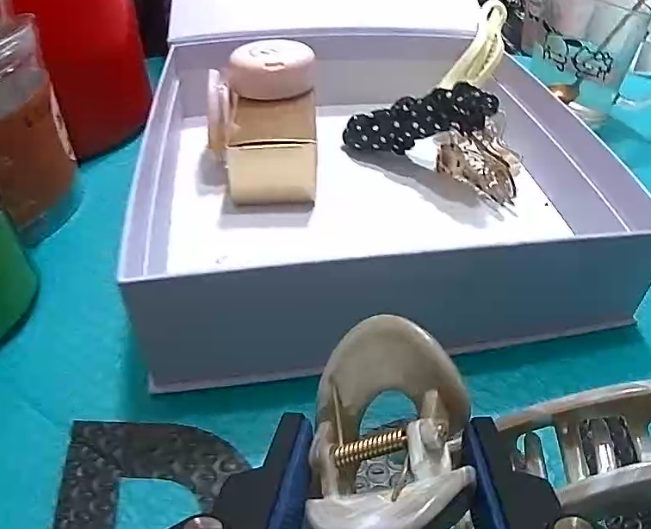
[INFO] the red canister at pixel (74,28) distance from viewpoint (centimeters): 26.3
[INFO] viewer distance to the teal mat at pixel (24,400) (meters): 0.190
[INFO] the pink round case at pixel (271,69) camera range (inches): 10.6
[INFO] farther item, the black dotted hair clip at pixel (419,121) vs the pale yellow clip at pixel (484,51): pale yellow clip
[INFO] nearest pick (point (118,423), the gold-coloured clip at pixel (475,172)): point (118,423)
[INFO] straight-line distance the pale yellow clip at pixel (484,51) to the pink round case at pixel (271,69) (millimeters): 149
